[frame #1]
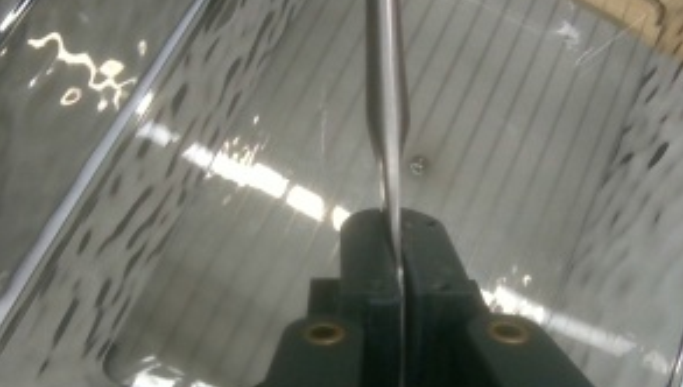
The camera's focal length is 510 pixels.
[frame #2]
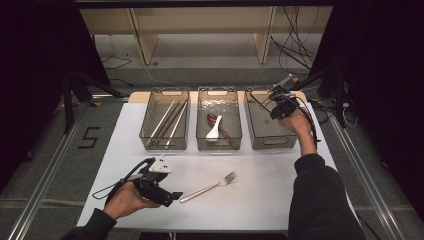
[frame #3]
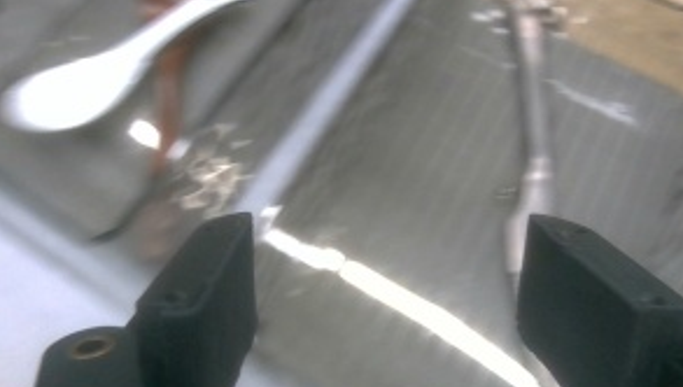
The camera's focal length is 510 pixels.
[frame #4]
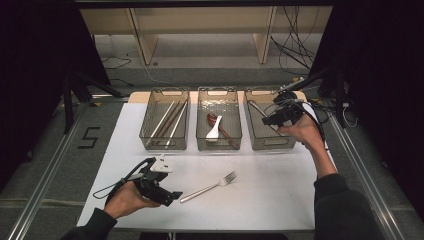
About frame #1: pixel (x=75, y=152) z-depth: 183 mm
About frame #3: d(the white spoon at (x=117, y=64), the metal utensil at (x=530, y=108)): 218 mm
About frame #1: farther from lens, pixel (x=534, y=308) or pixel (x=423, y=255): Pixel (x=534, y=308)
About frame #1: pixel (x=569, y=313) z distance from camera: 193 mm
